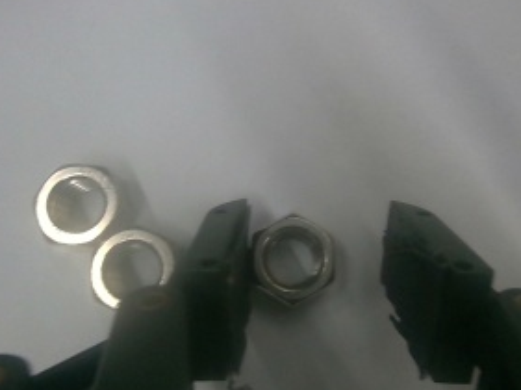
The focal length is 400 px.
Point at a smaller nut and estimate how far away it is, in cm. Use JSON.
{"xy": [288, 281], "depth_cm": 11.3}
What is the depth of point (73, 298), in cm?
11.0
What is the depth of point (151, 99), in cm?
12.3
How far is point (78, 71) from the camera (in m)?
0.124
